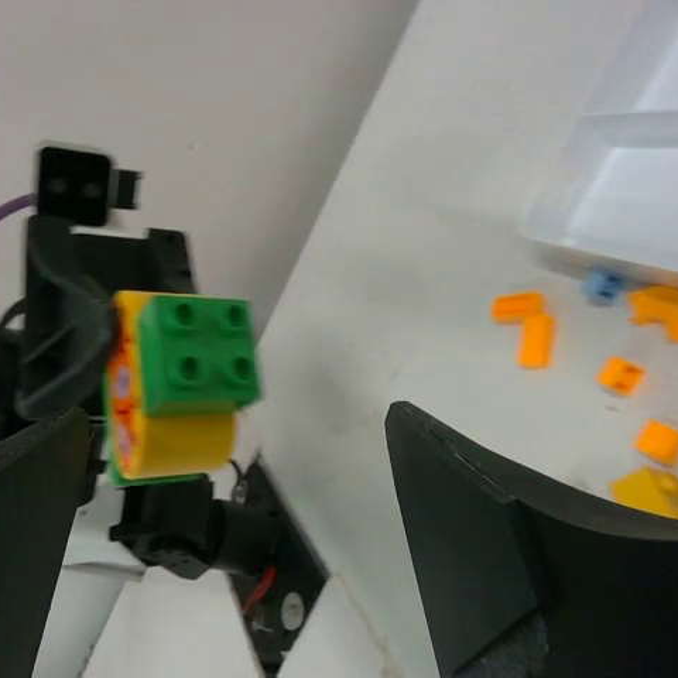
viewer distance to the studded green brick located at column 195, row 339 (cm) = 16.2
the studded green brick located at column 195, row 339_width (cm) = 3.4
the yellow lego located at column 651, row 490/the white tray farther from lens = white tray
